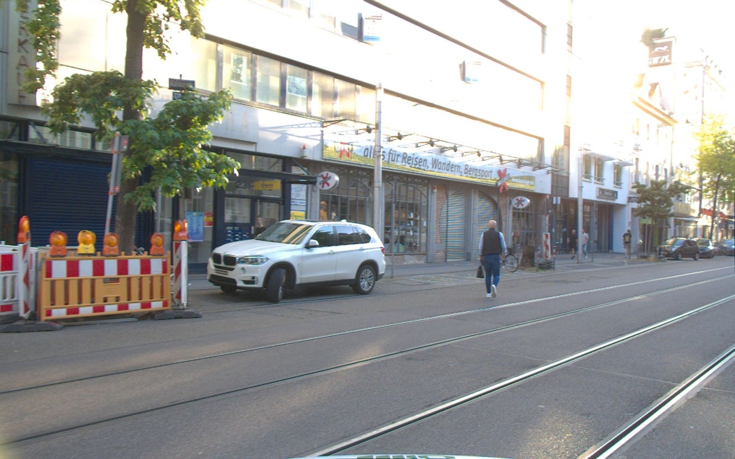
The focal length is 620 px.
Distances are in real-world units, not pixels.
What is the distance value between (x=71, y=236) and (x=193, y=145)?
245 inches

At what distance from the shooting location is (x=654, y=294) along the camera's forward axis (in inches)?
674

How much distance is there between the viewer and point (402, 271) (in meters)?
23.8

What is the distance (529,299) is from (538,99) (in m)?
23.0

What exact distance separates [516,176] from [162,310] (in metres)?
25.2

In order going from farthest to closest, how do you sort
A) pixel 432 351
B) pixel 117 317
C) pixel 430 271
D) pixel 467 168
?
1. pixel 467 168
2. pixel 430 271
3. pixel 117 317
4. pixel 432 351

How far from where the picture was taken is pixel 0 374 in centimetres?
668

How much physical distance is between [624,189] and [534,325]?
40.2 meters

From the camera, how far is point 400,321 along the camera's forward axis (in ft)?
36.2

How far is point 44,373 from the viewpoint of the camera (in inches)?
262

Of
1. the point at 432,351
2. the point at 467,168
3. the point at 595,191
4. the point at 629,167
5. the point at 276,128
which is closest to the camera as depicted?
the point at 432,351

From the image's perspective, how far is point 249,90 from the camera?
19.8 metres

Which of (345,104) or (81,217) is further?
(345,104)

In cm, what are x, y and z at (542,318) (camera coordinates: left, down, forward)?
(-322, 168, 1181)

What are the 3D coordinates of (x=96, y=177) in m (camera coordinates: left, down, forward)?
(7.09, -1.18, 15.80)

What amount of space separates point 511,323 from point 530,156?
2586 cm

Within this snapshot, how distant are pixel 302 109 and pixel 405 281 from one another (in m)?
6.83

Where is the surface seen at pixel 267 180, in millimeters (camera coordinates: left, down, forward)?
(3145, -1283, 18241)

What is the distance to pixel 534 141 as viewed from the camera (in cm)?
3489

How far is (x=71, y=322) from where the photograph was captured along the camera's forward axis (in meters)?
9.52

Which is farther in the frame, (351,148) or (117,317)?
(351,148)

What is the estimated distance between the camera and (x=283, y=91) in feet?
66.4

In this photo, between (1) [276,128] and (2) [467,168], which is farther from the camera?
(2) [467,168]
